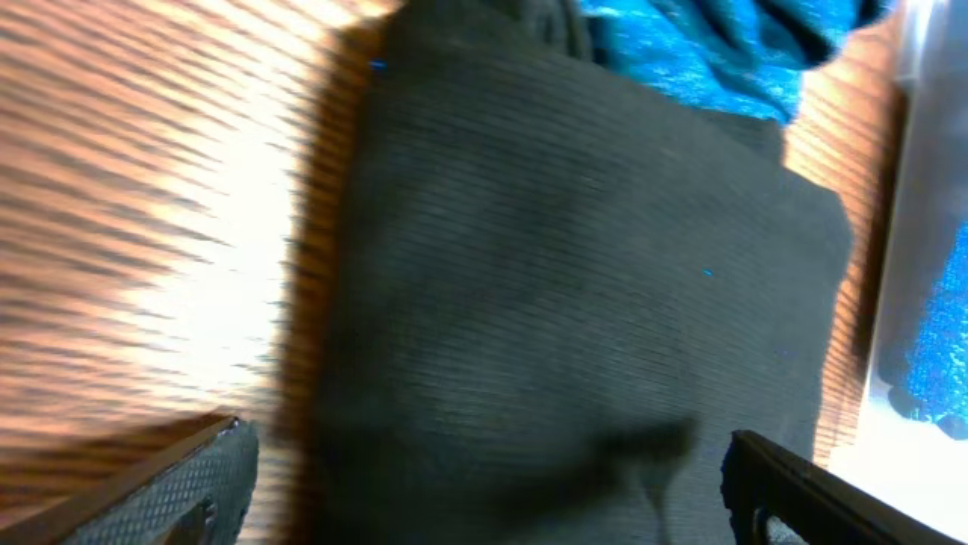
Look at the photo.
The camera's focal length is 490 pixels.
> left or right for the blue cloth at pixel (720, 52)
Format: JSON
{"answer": "right"}
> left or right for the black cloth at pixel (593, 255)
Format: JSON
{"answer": "right"}
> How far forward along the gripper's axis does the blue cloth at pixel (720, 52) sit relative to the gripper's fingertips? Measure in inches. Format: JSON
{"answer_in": 2.5}
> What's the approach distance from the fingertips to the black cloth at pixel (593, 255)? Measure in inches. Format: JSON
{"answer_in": 0.7}
